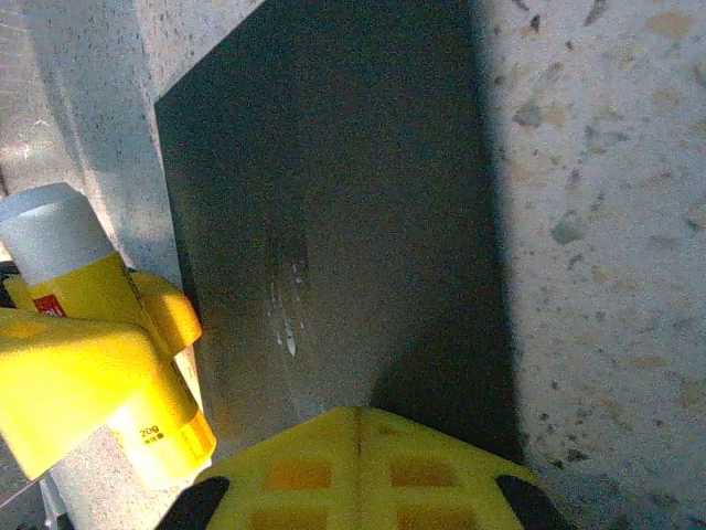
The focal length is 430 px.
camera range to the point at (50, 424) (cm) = 10.2
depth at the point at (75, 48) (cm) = 20.3
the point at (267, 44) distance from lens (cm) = 9.9
